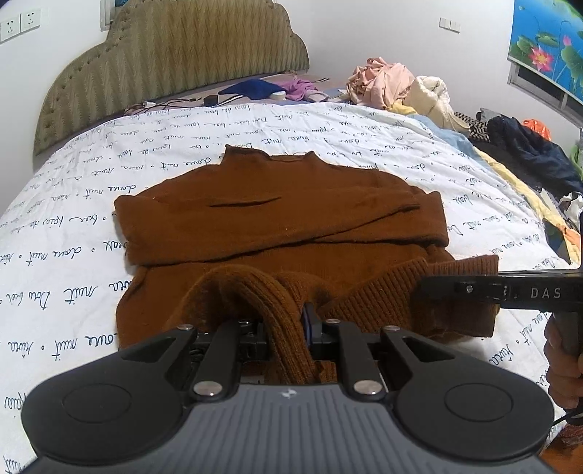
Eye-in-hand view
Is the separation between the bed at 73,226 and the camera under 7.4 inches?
nope

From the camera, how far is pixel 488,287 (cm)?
14.4 centimetres

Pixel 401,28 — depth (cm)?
154.0 centimetres

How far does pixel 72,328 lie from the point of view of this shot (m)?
0.201 metres

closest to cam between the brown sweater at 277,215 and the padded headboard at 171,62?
the brown sweater

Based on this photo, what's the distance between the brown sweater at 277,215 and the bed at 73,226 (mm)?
297 millimetres

